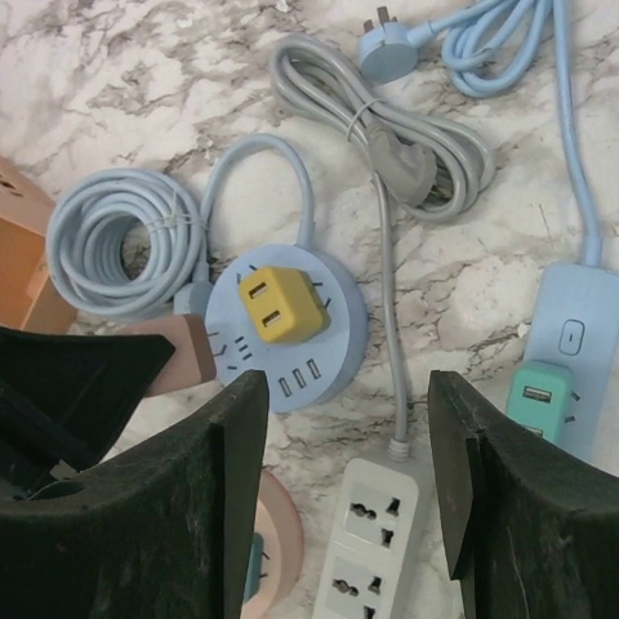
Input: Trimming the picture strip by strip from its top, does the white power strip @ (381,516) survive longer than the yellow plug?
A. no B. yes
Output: B
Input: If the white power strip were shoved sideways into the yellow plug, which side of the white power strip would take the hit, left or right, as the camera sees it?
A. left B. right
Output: A
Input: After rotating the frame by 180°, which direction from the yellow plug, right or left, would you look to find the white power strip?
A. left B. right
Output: A
